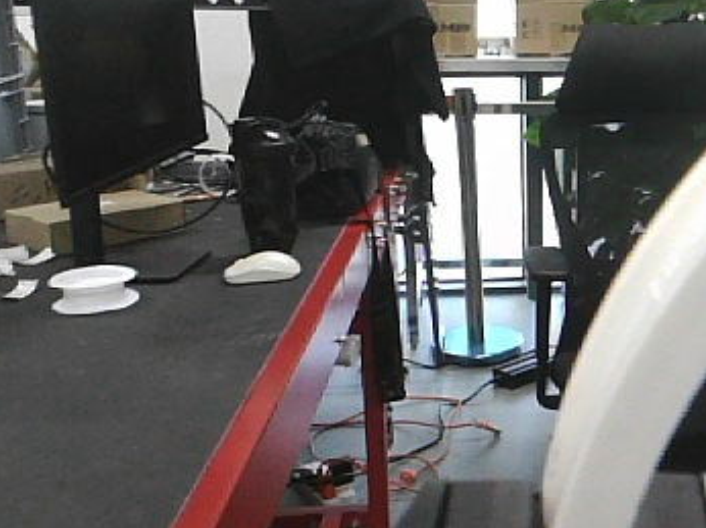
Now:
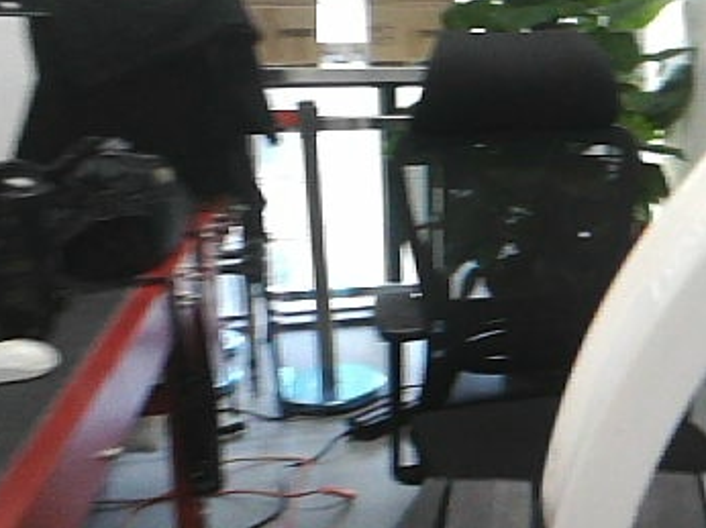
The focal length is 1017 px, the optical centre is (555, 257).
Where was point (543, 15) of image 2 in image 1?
[675, 11]
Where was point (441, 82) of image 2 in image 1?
[582, 71]
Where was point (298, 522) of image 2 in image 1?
[454, 449]
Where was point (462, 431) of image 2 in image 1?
hidden
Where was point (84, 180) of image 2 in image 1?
[308, 139]
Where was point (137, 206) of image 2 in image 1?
[348, 161]
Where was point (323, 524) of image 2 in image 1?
[474, 452]
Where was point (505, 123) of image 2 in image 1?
[638, 104]
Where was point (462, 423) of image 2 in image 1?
hidden
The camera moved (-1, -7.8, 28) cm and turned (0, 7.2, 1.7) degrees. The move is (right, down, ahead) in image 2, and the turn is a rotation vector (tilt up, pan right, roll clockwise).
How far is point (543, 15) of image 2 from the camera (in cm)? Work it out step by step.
Match in image 1: (675, 11)
Lens distortion: small
Corrected for the turn = (675, 11) rotated by (0, -7.2, -1.7) degrees = (539, 11)
Disparity in x = 539 - 543 = -4 px, too small to triangulate
Depth by eye ≈ 261.7 cm
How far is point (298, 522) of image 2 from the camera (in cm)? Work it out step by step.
Match in image 1: (454, 449)
Lens distortion: small
Corrected for the turn = (454, 449) rotated by (0, -7.2, -1.7) degrees = (329, 458)
Disparity in y = 458 - 522 = -64 px
Pixels from centre = 458 - 257 = 201 px
Depth = (focal length · move down - pixels from centre · move ahead) / disparity = (1017 · (-7.8) - 201 · 28) / (-64) = (-7932.6 - 5628) / (-64) = -13560.6 / (-64) = 211.9 cm
